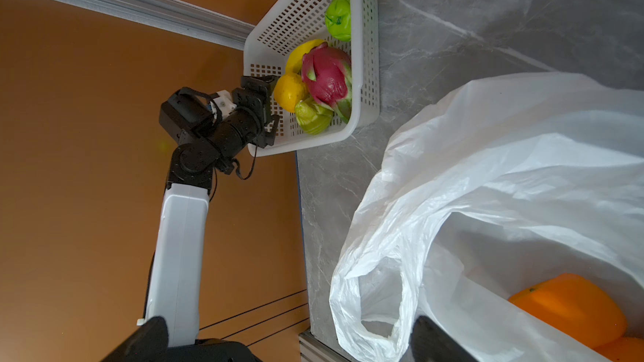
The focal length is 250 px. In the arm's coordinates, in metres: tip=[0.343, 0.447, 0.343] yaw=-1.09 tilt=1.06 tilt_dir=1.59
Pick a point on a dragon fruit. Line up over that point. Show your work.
Dragon fruit: pixel (327, 76)
Going straight down, the gripper lands at: (537, 224)
Offset right in the picture: about -0.242 m
Offset up in the picture: about 0.201 m
Picture right, in the arm's axes = (cos(yaw), sin(yaw)) = (cos(-1.09), sin(-1.09)) = (0.462, -0.887)
Picture up, in the arm's axes = (-sin(yaw), cos(yaw)) = (0.887, 0.462)
Move = offset right * picture right + offset up * picture up = -0.242 * (0.462, -0.887) + 0.201 * (0.887, 0.462) = (0.066, 0.308) m
New position = tip + move = (0.343, 0.447) + (0.066, 0.308) = (0.409, 0.755) m
Length of the move = sqrt(0.066^2 + 0.308^2) = 0.315 m
Lined up already (within 0.02 m)? 0.315 >= 0.02, so no
